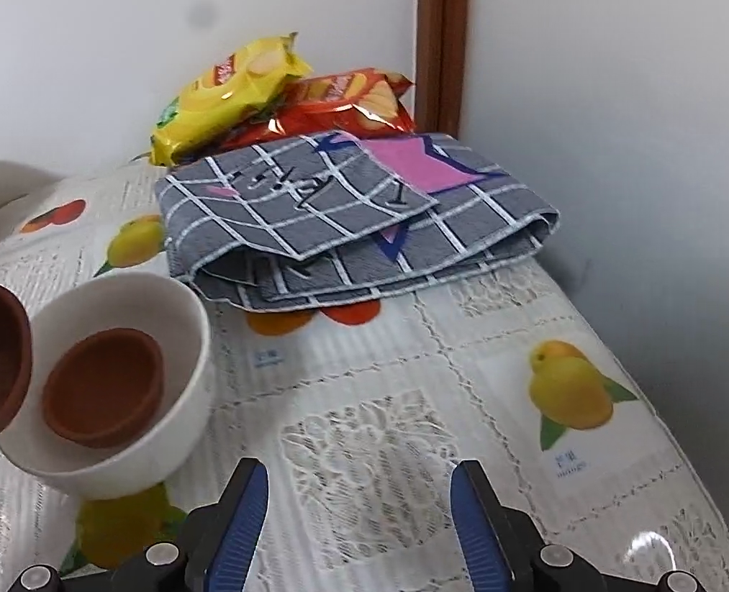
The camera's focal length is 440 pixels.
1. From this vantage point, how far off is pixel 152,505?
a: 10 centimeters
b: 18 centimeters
b
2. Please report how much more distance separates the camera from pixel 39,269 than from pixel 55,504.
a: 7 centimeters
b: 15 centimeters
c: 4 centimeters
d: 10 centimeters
b
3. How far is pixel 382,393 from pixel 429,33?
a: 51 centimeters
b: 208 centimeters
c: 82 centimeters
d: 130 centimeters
a
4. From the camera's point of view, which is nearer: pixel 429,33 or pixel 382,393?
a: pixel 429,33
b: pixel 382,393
b
